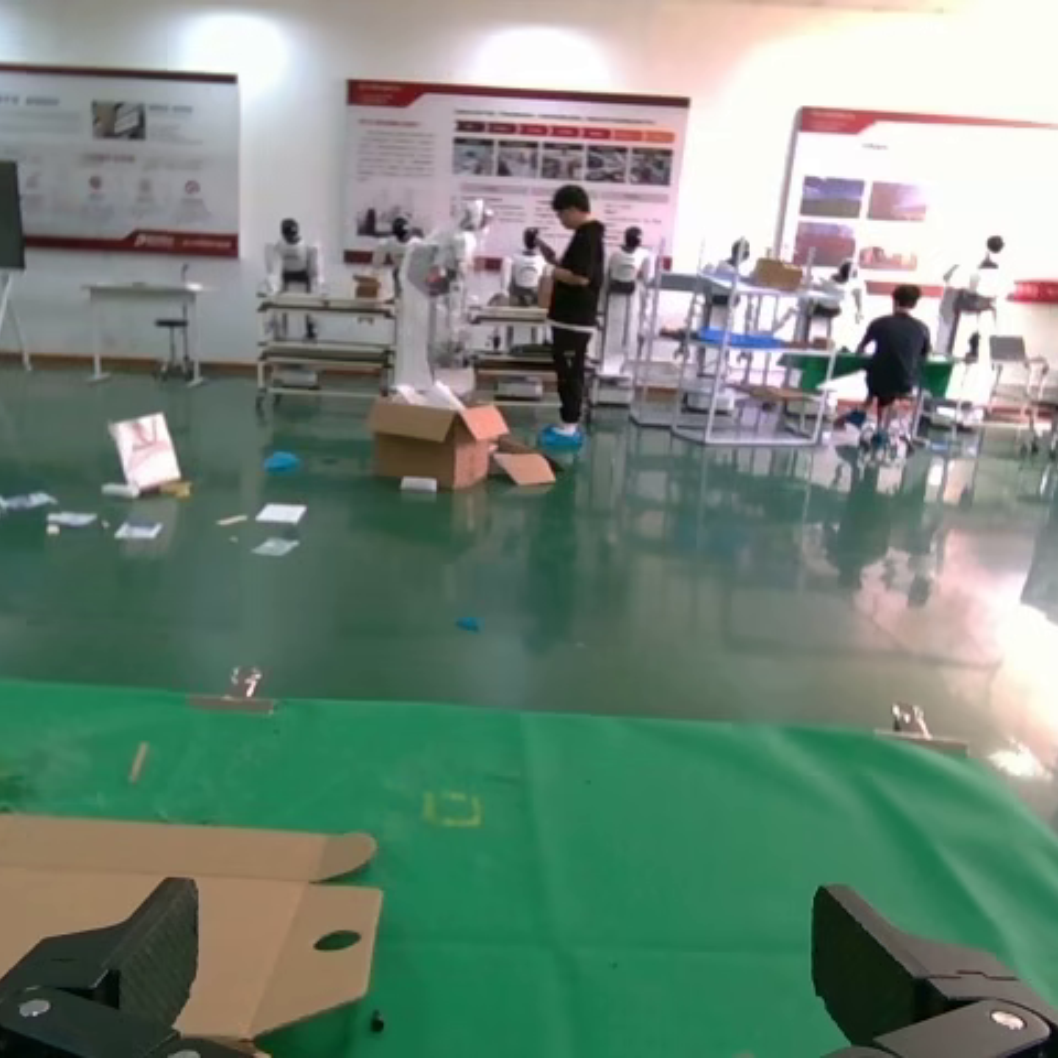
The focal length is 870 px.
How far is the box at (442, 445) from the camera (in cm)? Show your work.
Real size ≈ 58.5 cm
Endpoints: (374, 441), (493, 449)
Size in pixels = √((493 − 374)² + (449 − 441)²) = 119 px
Depth = focal length × real size / size in pixels = 870 × 58.5 / 119 = 427.7 cm
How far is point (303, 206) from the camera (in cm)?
572.0
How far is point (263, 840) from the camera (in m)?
0.558
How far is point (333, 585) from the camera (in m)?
3.071
